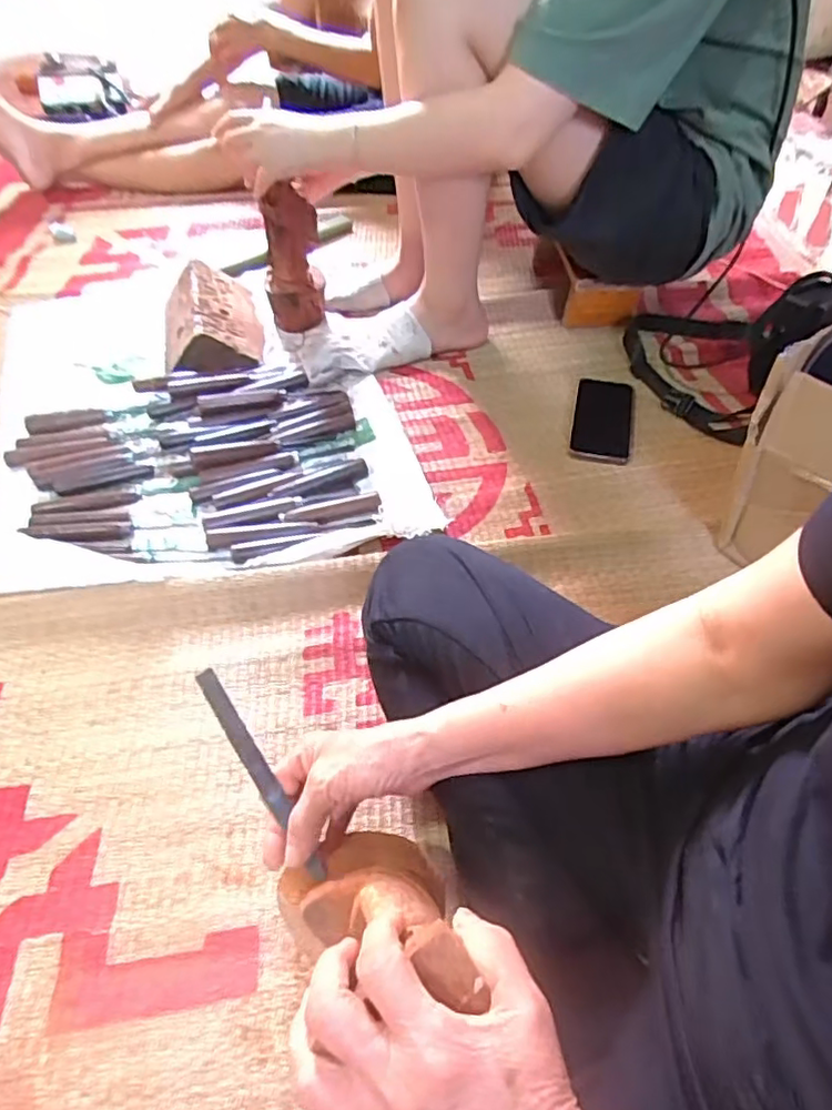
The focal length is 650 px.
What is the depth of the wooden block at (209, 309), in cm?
93.2
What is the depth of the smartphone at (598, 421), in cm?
86.1
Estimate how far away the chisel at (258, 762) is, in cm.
44.7
